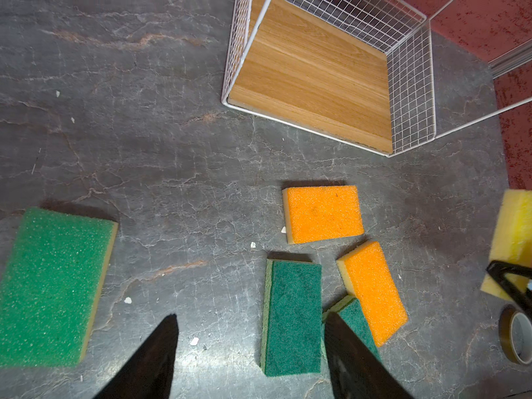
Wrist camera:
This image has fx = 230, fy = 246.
> Is the dark green sponge near (347, 308) still farther away than 0.07 m along the line the tool tip is pointing? Answer yes or no.
yes
> is the dark green sponge near (347, 308) more right than the gripper fingers
Answer yes or no.
yes
> How far is the orange sponge near (363, 266) displaced sideways from the gripper fingers?
right by 0.16 m
